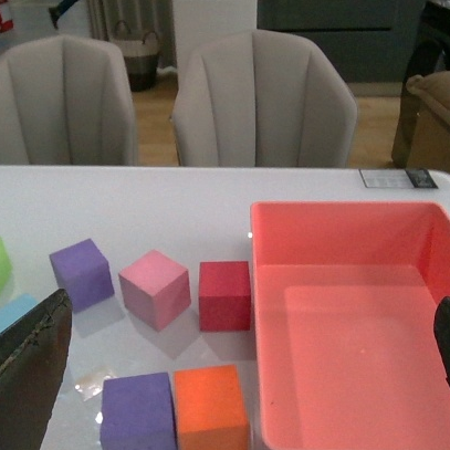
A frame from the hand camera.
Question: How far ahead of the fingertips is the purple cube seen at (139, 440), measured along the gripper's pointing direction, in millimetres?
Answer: 144 mm ahead.

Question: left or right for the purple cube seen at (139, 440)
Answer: Left, I think.

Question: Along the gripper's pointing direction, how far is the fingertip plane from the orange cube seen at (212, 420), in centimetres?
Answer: Still 15.6 cm.

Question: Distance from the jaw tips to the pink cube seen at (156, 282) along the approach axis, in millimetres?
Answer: Looks like 333 mm.

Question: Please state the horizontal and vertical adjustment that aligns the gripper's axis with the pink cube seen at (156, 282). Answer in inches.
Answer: The in-plane displacement from the gripper axis to the pink cube seen at (156, 282) amounts to 3.2 in left and 10.4 in down.

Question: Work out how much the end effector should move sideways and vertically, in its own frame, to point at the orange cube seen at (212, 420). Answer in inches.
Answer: In the gripper's frame, pointing the fingers straight at the orange cube seen at (212, 420) calls for a shift of 0.5 in left and 10.6 in down.

